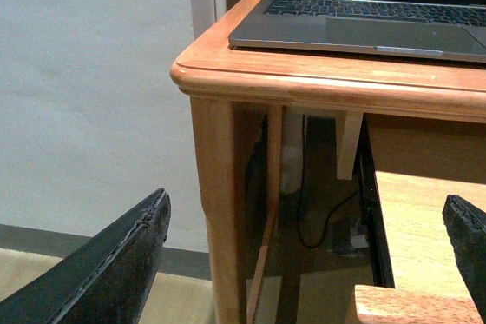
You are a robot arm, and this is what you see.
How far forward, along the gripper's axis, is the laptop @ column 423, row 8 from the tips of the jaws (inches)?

15.3 inches or so.

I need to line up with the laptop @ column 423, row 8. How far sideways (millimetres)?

About 184 millimetres to the right.

